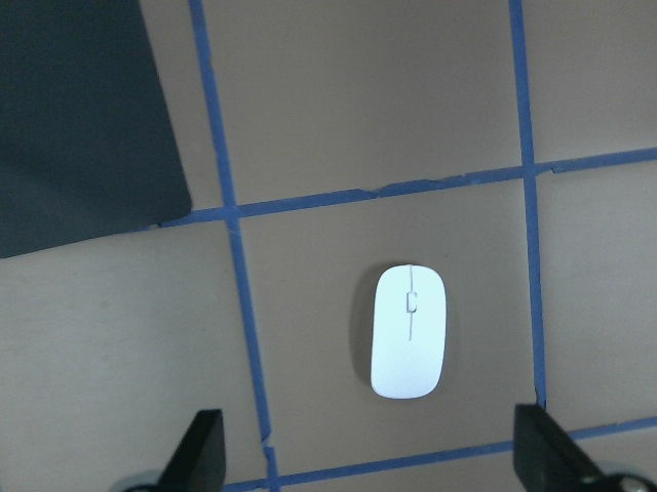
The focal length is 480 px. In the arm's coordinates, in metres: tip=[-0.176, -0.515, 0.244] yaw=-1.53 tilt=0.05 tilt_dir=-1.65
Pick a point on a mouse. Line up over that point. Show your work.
Mouse: at (409, 297)
Spot straight below the gripper: (332, 283)
Gap right in the picture ~ 0.059 m
Gap up in the picture ~ -0.008 m
Picture right, in the arm's axes = (cos(yaw), sin(yaw)) = (cos(-1.53), sin(-1.53)) = (0.041, -0.999)
Picture up, in the arm's axes = (-sin(yaw), cos(yaw)) = (0.999, 0.041)
Move = gap right * picture right + gap up * picture up = 0.059 * (0.041, -0.999) + (-0.008) * (0.999, 0.041) = (-0.006, -0.059) m
Target = tip + move = (-0.176, -0.515) + (-0.006, -0.059) = (-0.182, -0.574) m
Length of the move = sqrt((-0.006)**2 + (-0.059)**2) = 0.059 m
Lined up already (within 0.02 m)? 0.059 >= 0.02, so no
